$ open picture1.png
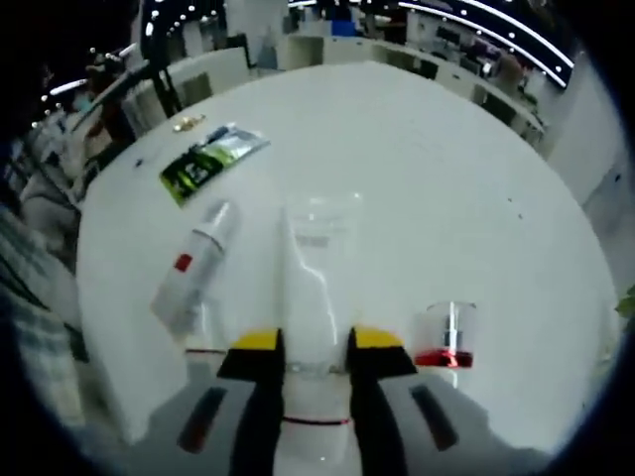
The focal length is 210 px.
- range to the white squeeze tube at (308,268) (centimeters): 16.0
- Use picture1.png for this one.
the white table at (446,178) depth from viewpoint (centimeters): 24.3
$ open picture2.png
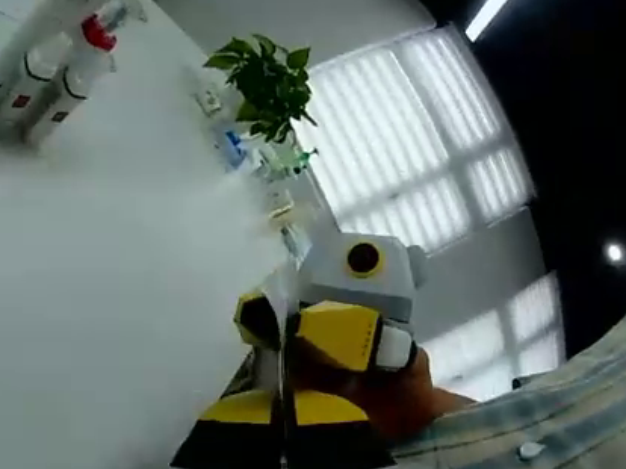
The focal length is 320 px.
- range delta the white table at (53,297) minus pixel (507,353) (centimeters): -215.3
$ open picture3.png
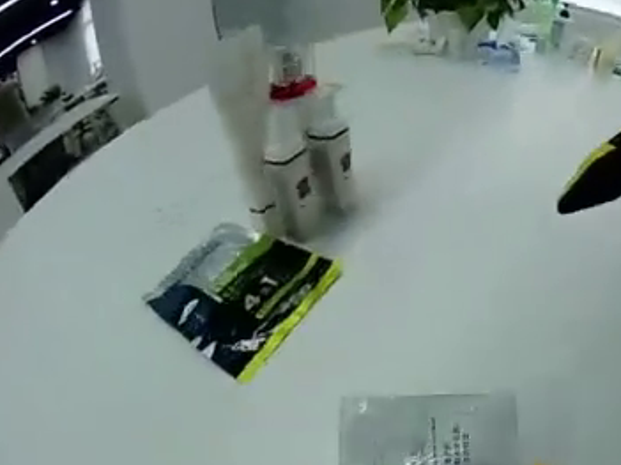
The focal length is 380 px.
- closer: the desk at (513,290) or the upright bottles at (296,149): desk
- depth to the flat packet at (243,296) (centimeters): 29.4
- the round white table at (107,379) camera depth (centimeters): 26.6
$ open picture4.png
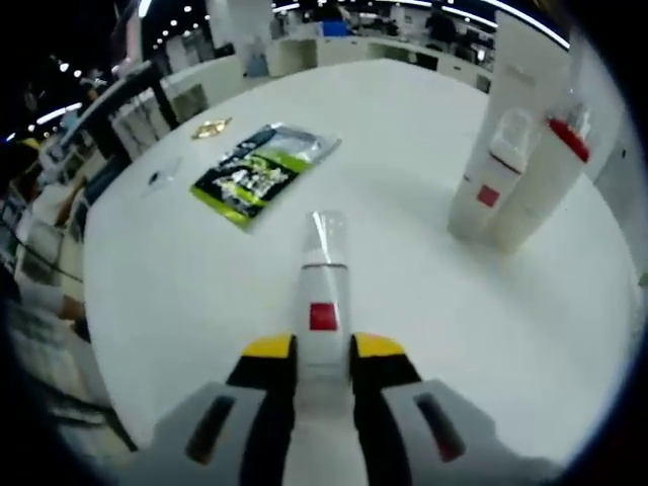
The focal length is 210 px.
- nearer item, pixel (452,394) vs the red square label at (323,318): pixel (452,394)
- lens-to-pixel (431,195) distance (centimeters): 19.1
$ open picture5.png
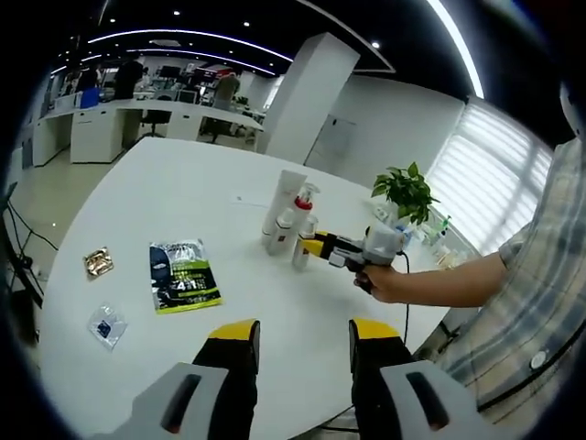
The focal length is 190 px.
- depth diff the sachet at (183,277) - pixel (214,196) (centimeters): -23.2
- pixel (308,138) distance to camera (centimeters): 275.2
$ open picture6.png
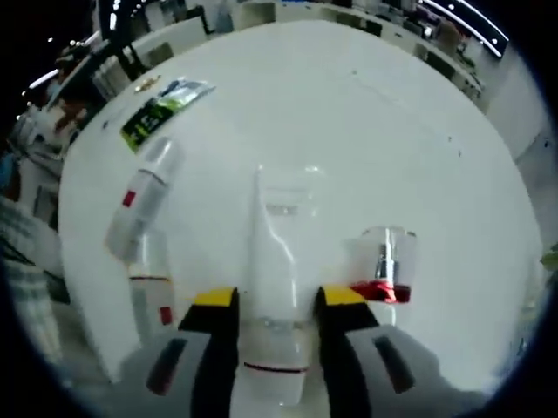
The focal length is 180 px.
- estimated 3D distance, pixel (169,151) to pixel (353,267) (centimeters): 20.0
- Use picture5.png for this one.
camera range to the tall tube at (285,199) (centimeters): 39.6
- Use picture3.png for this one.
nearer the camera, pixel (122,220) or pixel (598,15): pixel (122,220)
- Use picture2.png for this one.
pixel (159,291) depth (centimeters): 34.9
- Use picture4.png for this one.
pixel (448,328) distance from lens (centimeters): 12.5
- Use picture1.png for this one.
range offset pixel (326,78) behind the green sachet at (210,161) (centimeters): 20.4
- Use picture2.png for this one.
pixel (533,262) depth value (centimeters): 226.3
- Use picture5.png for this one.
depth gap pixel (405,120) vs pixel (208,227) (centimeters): 176.3
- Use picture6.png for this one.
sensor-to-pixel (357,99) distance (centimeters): 20.9
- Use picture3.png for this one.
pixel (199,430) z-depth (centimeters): 21.1
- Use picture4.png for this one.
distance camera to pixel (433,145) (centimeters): 24.2
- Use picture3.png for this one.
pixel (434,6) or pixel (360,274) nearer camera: pixel (360,274)
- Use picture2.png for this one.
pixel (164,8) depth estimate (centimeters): 216.8
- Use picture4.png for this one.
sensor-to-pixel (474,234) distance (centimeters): 14.6
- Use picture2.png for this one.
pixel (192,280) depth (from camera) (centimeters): 44.0
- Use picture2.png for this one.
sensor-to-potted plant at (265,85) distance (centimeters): 86.6
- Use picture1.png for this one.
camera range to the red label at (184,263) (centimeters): 14.1
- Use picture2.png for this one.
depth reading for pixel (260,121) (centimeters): 94.0
